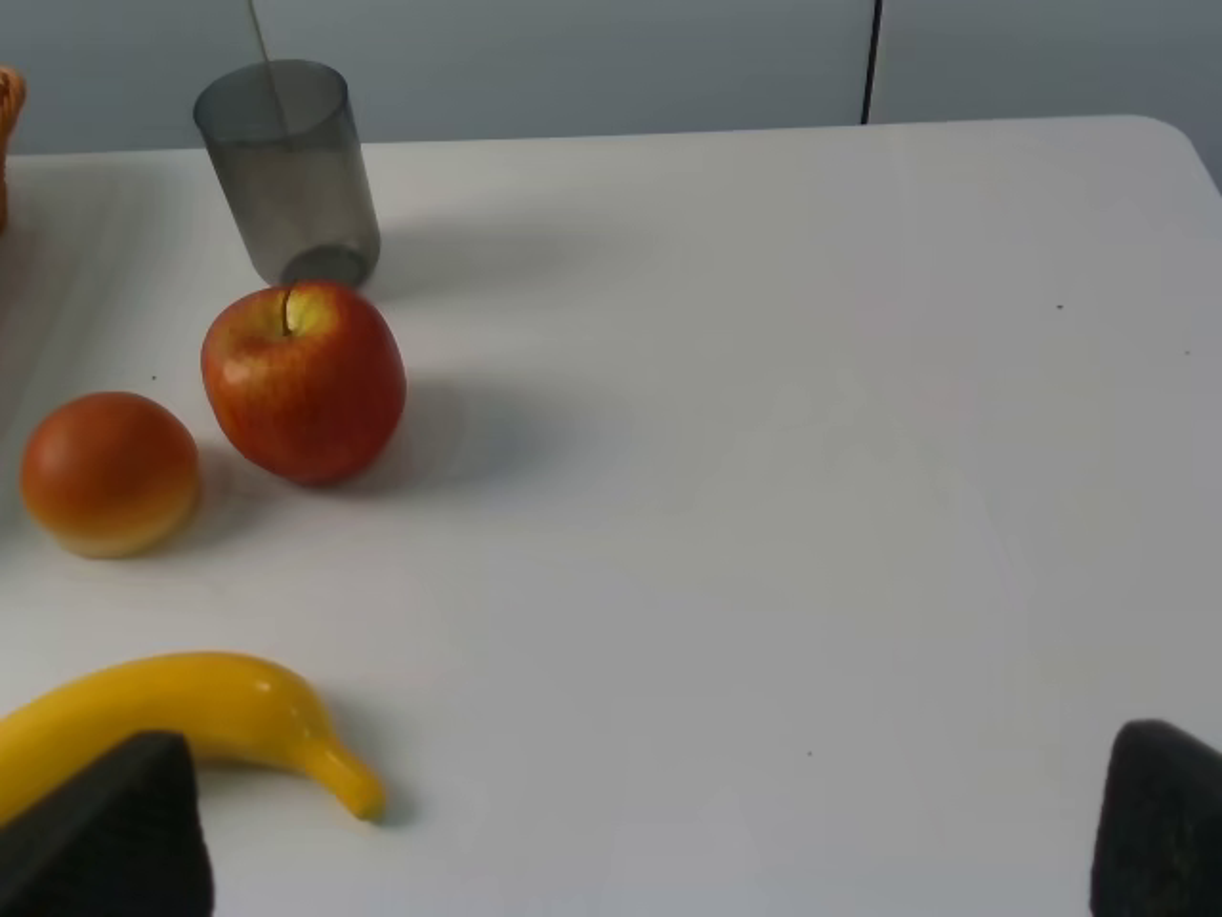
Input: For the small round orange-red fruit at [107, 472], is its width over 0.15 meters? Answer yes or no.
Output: No
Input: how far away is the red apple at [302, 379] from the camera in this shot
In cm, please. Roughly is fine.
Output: 44 centimeters
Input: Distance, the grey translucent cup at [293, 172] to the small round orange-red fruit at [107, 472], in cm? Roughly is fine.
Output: 17 centimeters
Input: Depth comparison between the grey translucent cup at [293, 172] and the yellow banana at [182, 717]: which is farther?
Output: The grey translucent cup
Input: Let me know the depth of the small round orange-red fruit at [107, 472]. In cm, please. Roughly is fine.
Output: 43 centimeters
